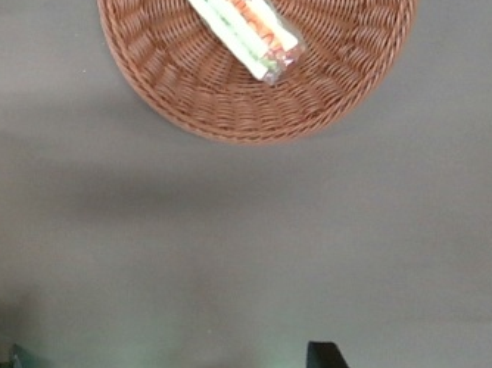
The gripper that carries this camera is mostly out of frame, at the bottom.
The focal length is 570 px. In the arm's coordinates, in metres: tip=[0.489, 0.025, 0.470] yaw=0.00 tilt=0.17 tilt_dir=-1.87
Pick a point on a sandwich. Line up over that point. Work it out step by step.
Sandwich: at (240, 9)
Going straight down, the gripper lands at: (192, 77)
Error right in the picture: about 0.045 m
Error up in the picture: about 0.073 m
Picture right, in the arm's axes = (cos(yaw), sin(yaw)) = (cos(0.00), sin(0.00)) = (1.000, 0.000)
Picture up, in the arm's axes = (-sin(yaw), cos(yaw)) = (0.000, 1.000)
Move = error right * picture right + error up * picture up = 0.045 * (1.000, 0.000) + 0.073 * (0.000, 1.000) = (0.045, 0.073) m
New position = tip + move = (0.489, 0.025) + (0.045, 0.073) = (0.534, 0.098) m
Length of the move = sqrt(0.045^2 + 0.073^2) = 0.086 m
Already lined up (within 0.02 m)? 0.086 >= 0.02, so no
